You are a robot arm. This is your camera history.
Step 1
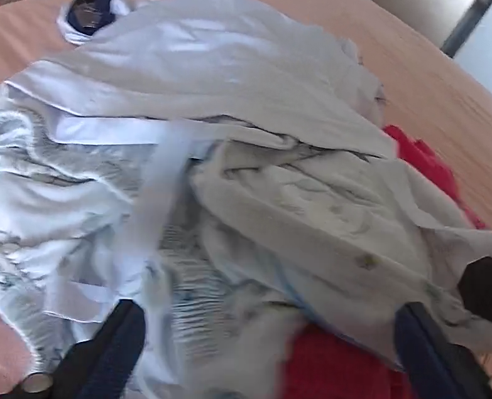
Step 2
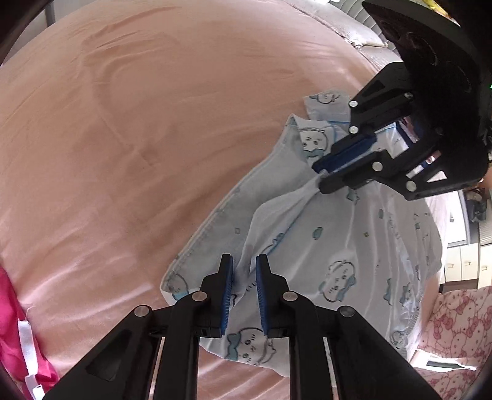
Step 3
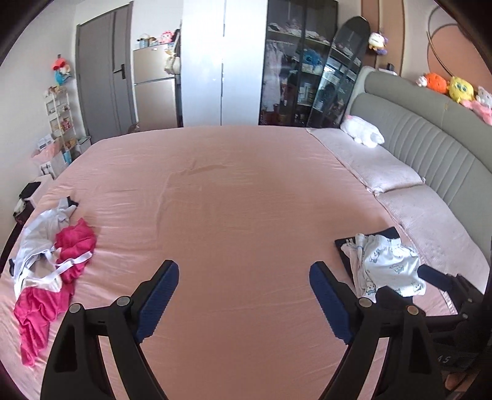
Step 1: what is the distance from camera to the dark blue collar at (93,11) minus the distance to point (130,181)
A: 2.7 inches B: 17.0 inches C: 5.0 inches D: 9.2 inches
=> C
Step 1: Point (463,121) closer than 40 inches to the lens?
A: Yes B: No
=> A
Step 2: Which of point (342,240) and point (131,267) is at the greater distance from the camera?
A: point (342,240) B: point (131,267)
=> A
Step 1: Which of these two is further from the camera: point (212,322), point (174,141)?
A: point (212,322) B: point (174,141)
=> B
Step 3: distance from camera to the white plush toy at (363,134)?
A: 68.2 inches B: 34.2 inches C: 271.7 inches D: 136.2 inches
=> B
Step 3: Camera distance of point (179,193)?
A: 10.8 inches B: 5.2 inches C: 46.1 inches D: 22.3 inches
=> D
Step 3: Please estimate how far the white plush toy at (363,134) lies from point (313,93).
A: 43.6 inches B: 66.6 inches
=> A
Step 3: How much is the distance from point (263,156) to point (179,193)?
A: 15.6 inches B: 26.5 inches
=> A
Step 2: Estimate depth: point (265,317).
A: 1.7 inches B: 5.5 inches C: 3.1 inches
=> C
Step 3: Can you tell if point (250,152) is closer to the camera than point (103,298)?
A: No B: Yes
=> A
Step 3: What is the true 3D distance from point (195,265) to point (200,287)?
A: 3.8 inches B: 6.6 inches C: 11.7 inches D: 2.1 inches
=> D
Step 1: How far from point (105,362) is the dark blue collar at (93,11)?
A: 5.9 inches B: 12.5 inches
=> B
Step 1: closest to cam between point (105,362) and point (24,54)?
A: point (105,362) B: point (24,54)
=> A
